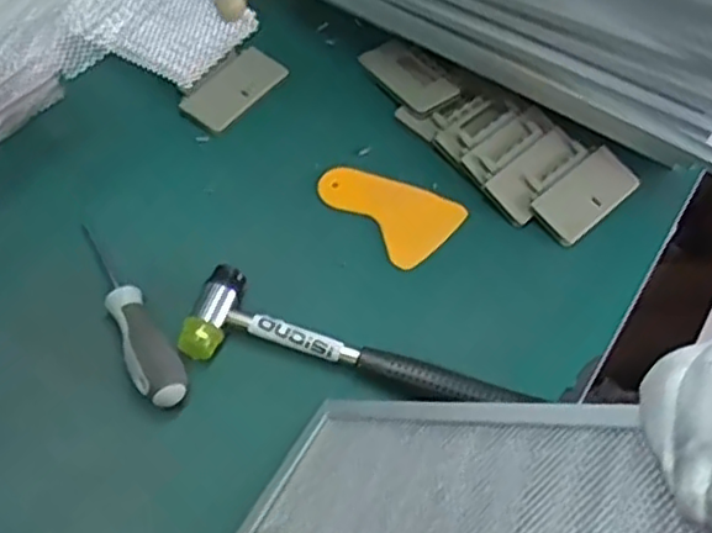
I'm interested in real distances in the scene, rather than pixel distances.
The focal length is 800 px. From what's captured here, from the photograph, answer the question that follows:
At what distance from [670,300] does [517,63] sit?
2.317ft

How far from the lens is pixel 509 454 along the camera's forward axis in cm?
35.5

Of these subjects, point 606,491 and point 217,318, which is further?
point 217,318

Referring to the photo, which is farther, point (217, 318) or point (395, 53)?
point (395, 53)

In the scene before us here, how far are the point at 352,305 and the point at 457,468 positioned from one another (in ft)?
0.63

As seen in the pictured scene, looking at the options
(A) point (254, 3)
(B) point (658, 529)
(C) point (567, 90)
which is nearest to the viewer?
(B) point (658, 529)

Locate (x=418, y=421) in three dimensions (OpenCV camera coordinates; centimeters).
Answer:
(3.3, 8.2, 42.0)

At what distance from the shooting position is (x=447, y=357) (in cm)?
52.7

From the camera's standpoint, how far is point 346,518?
0.41m

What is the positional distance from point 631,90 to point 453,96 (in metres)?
0.14

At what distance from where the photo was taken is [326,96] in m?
0.64

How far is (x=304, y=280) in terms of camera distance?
1.813 feet

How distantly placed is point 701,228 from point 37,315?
911mm

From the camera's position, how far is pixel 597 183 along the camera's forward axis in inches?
23.45

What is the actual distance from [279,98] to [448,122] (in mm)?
136

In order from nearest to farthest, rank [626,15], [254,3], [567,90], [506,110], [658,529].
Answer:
[658,529], [626,15], [567,90], [506,110], [254,3]

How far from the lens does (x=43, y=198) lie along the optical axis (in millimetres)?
559

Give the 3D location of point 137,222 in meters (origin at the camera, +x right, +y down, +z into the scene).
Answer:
(-0.153, -0.031, 0.559)

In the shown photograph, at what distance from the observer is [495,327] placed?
537 millimetres

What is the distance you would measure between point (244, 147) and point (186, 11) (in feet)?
0.44

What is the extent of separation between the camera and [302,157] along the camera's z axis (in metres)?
0.61

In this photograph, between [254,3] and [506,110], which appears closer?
[506,110]

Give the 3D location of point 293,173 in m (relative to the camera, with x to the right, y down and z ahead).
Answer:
(-0.047, -0.070, 0.600)
